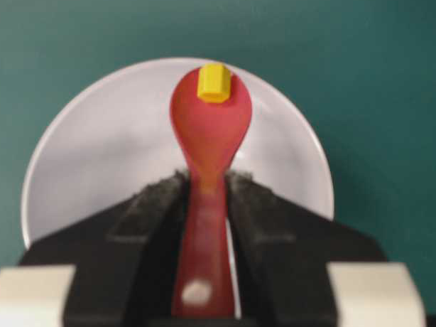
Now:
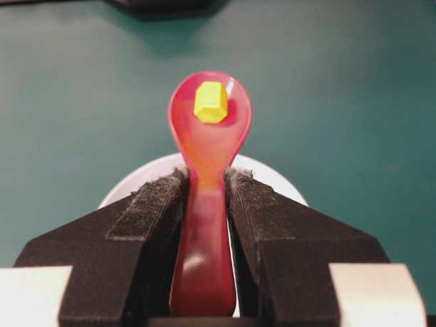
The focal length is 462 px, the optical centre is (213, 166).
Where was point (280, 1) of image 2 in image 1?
out of view
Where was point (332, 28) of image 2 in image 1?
out of view
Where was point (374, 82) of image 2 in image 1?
out of view
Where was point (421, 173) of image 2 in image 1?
out of view
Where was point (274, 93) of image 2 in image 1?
out of view
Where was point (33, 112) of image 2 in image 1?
out of view
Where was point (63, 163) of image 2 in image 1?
[7, 60]
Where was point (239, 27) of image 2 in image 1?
out of view
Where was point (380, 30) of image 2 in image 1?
out of view
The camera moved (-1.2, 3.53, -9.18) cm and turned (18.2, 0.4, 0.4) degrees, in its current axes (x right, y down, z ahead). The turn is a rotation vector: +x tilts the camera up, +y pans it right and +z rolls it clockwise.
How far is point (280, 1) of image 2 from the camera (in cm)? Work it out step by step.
Match in image 1: out of view, so can't triangulate
Estimated depth ≈ 60.1 cm
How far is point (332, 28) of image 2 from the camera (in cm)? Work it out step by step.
Match in image 1: out of view, so can't triangulate
Estimated depth ≈ 56.0 cm
